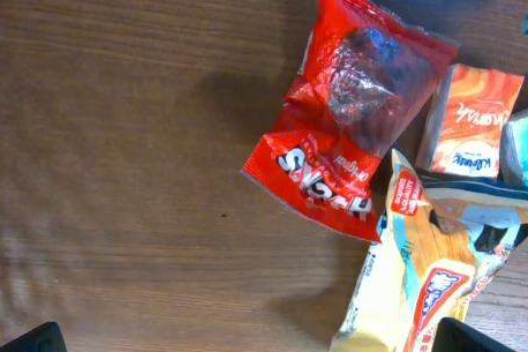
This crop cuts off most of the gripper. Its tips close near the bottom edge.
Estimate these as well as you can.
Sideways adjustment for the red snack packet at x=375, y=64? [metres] right: 0.079 m
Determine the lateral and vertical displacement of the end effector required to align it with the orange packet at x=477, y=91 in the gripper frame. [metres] right: 0.154 m, up: 0.033 m
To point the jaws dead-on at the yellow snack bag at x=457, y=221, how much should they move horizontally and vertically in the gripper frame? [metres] right: 0.132 m, down: 0.041 m
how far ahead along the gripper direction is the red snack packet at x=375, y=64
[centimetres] 18.7 cm
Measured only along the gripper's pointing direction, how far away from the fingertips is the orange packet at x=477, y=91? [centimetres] 19.2 cm
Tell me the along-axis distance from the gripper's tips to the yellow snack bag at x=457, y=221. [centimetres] 14.2 cm
